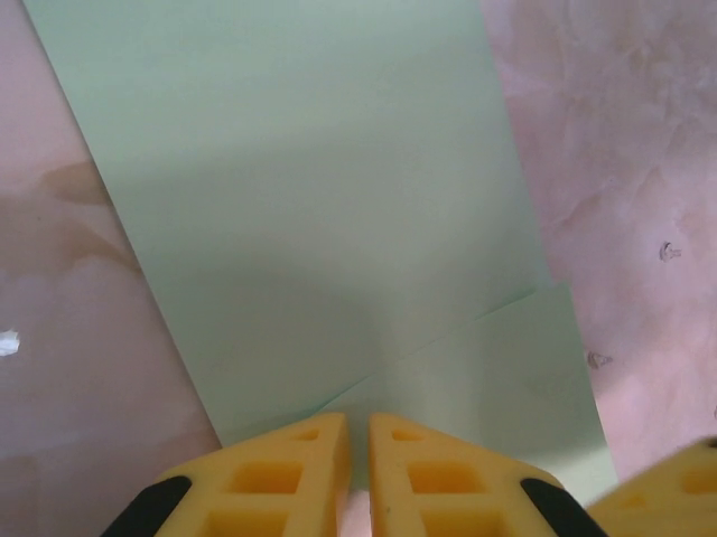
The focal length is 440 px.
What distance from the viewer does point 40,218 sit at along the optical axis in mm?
71

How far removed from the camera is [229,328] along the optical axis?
0.085 meters

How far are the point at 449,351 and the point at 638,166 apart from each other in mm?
101

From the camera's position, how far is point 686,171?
0.164 meters

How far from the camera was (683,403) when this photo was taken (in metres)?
0.160

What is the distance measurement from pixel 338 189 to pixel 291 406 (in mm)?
47

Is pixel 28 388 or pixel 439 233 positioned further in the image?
pixel 439 233

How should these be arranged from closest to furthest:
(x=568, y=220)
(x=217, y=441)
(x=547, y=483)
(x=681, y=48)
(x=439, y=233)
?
(x=547, y=483) → (x=217, y=441) → (x=439, y=233) → (x=568, y=220) → (x=681, y=48)

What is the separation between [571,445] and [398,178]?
0.094 meters

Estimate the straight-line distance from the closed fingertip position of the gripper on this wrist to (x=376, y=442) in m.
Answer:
0.019

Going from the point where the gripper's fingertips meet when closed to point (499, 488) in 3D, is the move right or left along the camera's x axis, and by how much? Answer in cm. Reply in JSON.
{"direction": "right", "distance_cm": 2.0}

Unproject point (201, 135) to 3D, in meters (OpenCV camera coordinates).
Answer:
(-0.028, -0.026, 0.083)

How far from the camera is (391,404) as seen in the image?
10.0 centimetres

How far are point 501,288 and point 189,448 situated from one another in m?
0.084

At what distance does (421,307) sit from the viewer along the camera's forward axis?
0.105m

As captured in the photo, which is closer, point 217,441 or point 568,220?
point 217,441

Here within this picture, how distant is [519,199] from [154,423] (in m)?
0.104

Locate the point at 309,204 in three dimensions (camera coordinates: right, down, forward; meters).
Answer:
(-0.009, -0.014, 0.093)

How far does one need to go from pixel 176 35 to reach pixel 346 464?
90 millimetres

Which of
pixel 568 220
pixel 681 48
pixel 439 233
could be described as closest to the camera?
pixel 439 233

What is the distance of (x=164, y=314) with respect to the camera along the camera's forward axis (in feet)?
0.260

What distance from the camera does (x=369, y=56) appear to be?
0.100 m

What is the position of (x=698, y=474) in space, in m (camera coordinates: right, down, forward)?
(0.058, 0.034, 0.072)

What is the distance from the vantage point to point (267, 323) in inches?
3.48

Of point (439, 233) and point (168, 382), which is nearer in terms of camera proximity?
point (168, 382)

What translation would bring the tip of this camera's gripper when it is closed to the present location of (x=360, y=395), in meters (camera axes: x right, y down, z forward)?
(0.001, -0.007, 0.003)

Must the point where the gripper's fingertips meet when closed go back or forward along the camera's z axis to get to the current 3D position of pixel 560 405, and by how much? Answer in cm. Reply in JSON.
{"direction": "forward", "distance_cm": 3.2}
